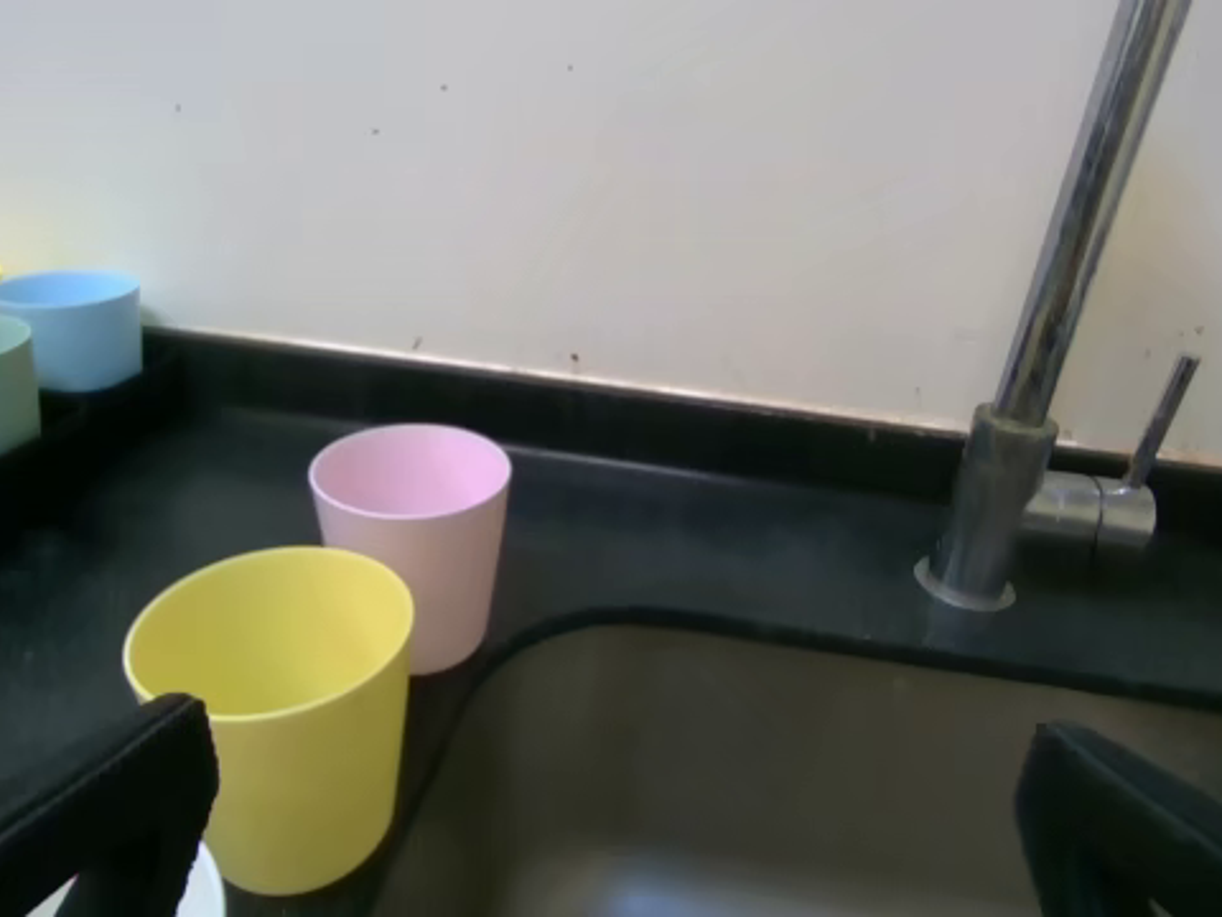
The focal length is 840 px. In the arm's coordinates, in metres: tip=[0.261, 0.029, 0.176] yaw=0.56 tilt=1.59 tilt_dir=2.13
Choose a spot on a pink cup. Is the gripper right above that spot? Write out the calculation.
Pink cup: pixel (413, 538)
Where the gripper would land: below the picture
Offset right in the picture: about -0.073 m
Offset up in the picture: about 0.178 m
Picture right, in the arm's axes = (cos(yaw), sin(yaw)) = (cos(0.56), sin(0.56)) = (0.847, 0.531)
Picture up, in the arm's axes = (-sin(yaw), cos(yaw)) = (-0.531, 0.847)
Move = offset right * picture right + offset up * picture up = -0.073 * (0.847, 0.531) + 0.178 * (-0.531, 0.847) = (-0.156, 0.112) m
Target = tip + move = (0.261, 0.029) + (-0.156, 0.112) = (0.105, 0.141) m
Distance to move = sqrt((-0.156)^2 + 0.112^2) = 0.192 m
Lined up (within 0.02 m)? 0.192 >= 0.02, so no
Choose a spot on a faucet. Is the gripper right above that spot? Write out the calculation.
Faucet: pixel (1065, 332)
Where the gripper would land: below the picture
Offset right in the picture: about 0.184 m
Offset up in the picture: about 0.265 m
Picture right, in the arm's axes = (cos(yaw), sin(yaw)) = (cos(0.56), sin(0.56)) = (0.847, 0.531)
Picture up, in the arm's axes = (-sin(yaw), cos(yaw)) = (-0.531, 0.847)
Move = offset right * picture right + offset up * picture up = 0.184 * (0.847, 0.531) + 0.265 * (-0.531, 0.847) = (0.015, 0.322) m
Target = tip + move = (0.261, 0.029) + (0.015, 0.322) = (0.276, 0.351) m
Distance to move = sqrt(0.015^2 + 0.322^2) = 0.322 m
Lined up (within 0.02 m)? 0.322 >= 0.02, so no
